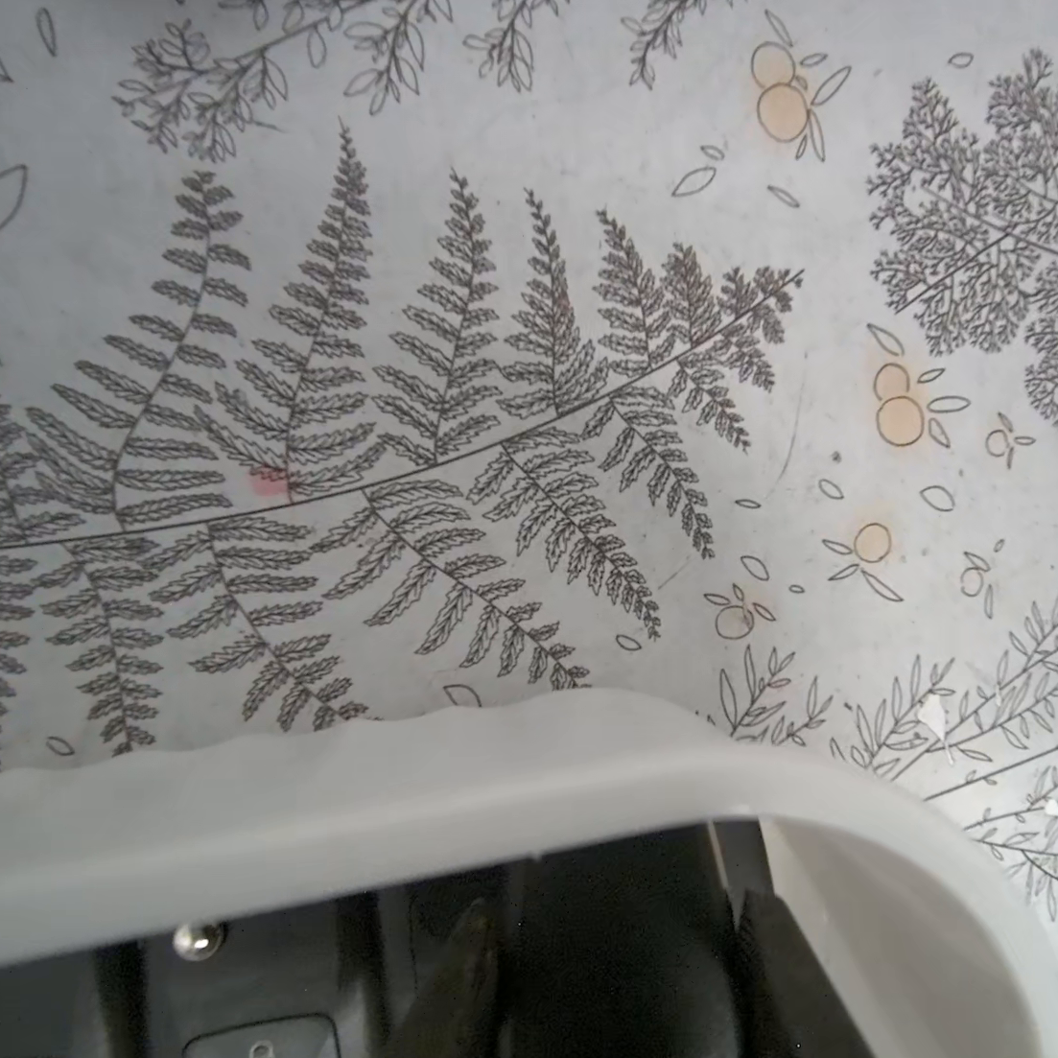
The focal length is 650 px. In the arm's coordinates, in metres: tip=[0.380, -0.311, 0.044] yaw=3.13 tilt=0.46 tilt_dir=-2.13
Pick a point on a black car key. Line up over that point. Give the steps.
Black car key: at (619, 999)
Going straight down, the gripper lands at: (614, 927)
Offset right in the image ~ -0.005 m
Offset up in the image ~ 0.007 m (as if seen from straight overhead; perspective puts the point's pixel below the landing spot)
Image right, in the arm's axes = (cos(yaw), sin(yaw)) = (cos(3.13), sin(3.13)) = (-1.000, 0.012)
Image up, in the arm's axes = (-sin(yaw), cos(yaw)) = (-0.012, -1.000)
Move = offset right * image right + offset up * image up = -0.005 * (-1.000, 0.012) + 0.007 * (-0.012, -1.000) = (0.005, -0.007) m
New position = tip + move = (0.380, -0.311) + (0.005, -0.007) = (0.385, -0.318) m
Length of the move = sqrt(0.005**2 + (-0.007)**2) = 0.009 m
Lined up before moving (within 0.02 m)? 0.009 < 0.02, so yes
